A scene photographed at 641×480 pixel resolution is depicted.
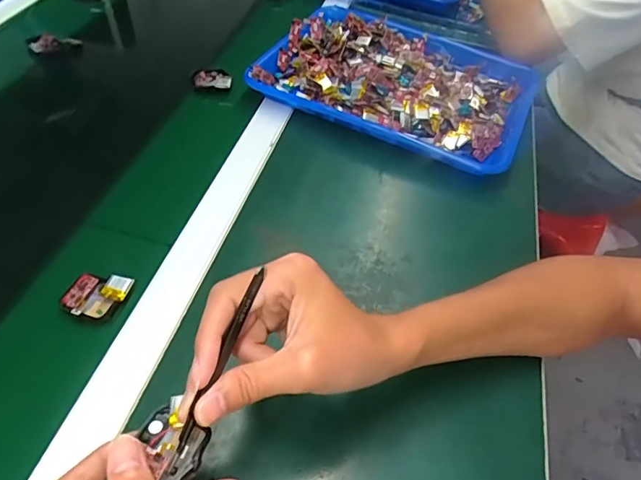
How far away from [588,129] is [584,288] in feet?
1.783

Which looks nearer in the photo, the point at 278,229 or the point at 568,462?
the point at 278,229

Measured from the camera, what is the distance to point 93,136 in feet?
6.780

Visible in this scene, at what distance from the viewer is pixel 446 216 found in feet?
1.656

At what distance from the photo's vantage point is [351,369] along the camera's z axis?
0.917 feet

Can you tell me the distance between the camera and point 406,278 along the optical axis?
446 millimetres

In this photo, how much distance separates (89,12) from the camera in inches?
29.89

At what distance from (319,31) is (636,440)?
1.084 meters

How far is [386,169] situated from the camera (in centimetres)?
55.9

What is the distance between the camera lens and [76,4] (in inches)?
29.95

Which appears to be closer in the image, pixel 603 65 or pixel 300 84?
pixel 300 84

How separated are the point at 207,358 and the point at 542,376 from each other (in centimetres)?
27.5

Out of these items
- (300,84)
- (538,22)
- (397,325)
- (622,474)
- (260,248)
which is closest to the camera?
(397,325)

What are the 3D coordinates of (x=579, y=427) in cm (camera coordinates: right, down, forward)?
(58.2, 42.1, 106.6)

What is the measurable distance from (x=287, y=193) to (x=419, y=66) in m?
0.285

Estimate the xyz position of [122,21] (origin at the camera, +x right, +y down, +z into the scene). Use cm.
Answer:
(-93.1, -103.3, 231.2)

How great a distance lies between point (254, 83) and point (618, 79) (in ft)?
1.946

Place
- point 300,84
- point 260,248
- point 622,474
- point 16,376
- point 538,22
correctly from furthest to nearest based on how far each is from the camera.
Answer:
1. point 622,474
2. point 538,22
3. point 300,84
4. point 260,248
5. point 16,376

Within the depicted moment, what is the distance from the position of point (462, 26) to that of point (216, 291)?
0.675m

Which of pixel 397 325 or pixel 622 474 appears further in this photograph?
pixel 622 474

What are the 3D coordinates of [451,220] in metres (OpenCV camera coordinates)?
(0.138, -0.021, 0.502)

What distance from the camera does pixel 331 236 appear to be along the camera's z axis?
18.70 inches

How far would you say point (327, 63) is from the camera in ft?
2.000
